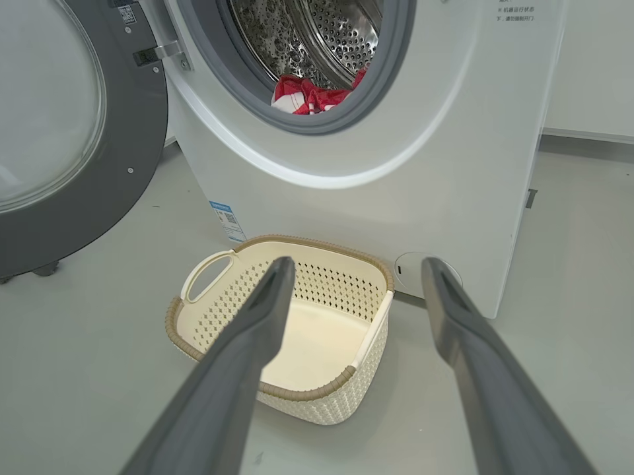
Q1. Please give distance of the clothes located at column 309, row 98 from the surface at column 441, row 110.
A: 0.133 m B: 0.189 m C: 0.094 m
A1. B

Q2. So how far away from us is the clothes located at column 309, row 98 in this picture?
A: 0.452 m B: 0.244 m
A2. A

Q3. Which is the more distant of the surface at column 75, row 451 and the washing machine located at column 450, row 165?
A: the washing machine located at column 450, row 165 B: the surface at column 75, row 451
A3. B

Q4. For this image, determine the depth of the surface at column 543, row 352.
A: 0.438 m B: 0.228 m C: 0.840 m D: 0.119 m
A4. A

Q5. For this image, is the camera closer to the surface at column 426, row 63 or not, when compared with the surface at column 128, row 420?
A: Yes B: No
A5. A

Q6. Please compare the surface at column 189, row 414 and the surface at column 133, row 251 and say which is nearer to the camera.
A: the surface at column 133, row 251 B: the surface at column 189, row 414
A6. B

Q7. How far is the washing machine located at column 450, row 165 located from the surface at column 426, row 63?
A: 1.039 m B: 0.488 m C: 0.107 m D: 0.229 m
A7. C

